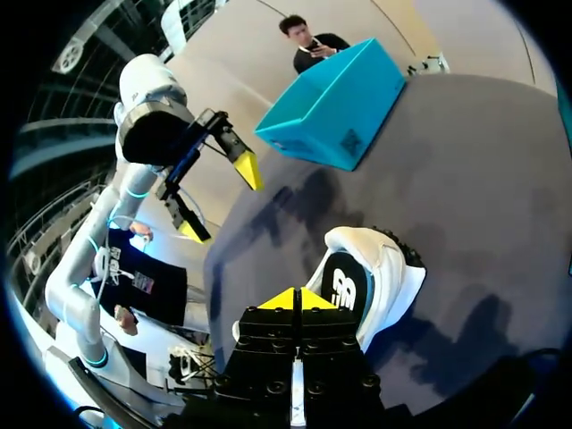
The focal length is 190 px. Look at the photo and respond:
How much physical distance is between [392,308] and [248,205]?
0.614m

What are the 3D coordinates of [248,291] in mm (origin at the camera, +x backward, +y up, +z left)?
(-436, -180, 125)

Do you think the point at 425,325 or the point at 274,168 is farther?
the point at 274,168

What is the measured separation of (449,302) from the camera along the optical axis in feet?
0.455

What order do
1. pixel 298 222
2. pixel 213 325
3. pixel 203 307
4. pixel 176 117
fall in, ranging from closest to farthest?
pixel 176 117 < pixel 298 222 < pixel 213 325 < pixel 203 307

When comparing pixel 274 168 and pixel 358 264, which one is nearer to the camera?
pixel 358 264

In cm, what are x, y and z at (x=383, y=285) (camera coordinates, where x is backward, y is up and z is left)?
(-13.3, -5.2, -6.8)

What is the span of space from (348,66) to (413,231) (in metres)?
0.301

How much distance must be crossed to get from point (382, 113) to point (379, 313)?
0.369m

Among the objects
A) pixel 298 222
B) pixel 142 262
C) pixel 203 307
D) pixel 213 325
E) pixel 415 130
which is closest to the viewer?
pixel 415 130

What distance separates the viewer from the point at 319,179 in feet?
1.360

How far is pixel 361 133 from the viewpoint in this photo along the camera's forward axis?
31.7 centimetres

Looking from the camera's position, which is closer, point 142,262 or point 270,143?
point 270,143

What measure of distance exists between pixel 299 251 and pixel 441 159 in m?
0.299

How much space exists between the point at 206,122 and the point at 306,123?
16.0 cm

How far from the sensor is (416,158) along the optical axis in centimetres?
24.3

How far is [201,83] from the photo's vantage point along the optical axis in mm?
1134

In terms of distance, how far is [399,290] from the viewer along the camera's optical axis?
157mm

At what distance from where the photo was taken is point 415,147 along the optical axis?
0.251m

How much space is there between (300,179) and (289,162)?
0.135 meters

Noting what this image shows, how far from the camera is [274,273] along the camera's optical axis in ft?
1.274

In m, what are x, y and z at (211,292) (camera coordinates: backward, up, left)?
(-0.637, -0.283, 0.339)

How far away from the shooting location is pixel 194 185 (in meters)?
1.501
